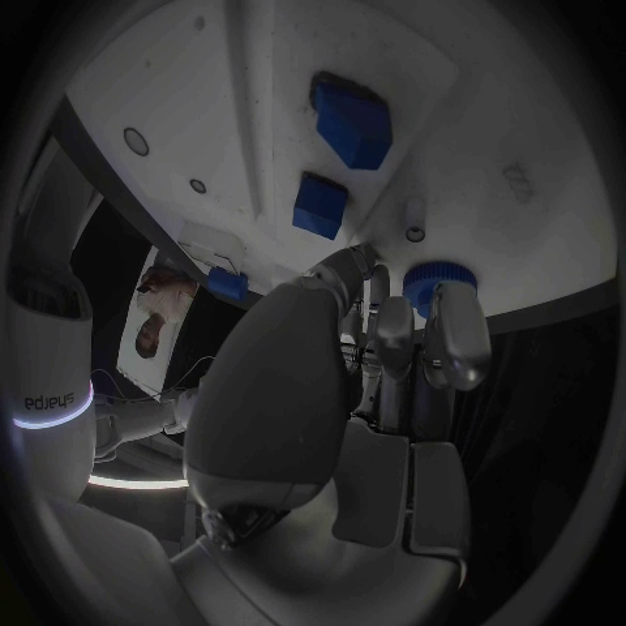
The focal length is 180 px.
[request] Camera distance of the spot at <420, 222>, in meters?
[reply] Approximately 0.070 m.
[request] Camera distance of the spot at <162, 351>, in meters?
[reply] Approximately 1.305 m.
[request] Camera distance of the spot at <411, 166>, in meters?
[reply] Approximately 0.059 m.
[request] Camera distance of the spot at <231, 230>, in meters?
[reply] Approximately 0.149 m.
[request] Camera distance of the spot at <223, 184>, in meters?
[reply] Approximately 0.087 m.
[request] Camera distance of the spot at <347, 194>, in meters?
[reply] Approximately 0.076 m.
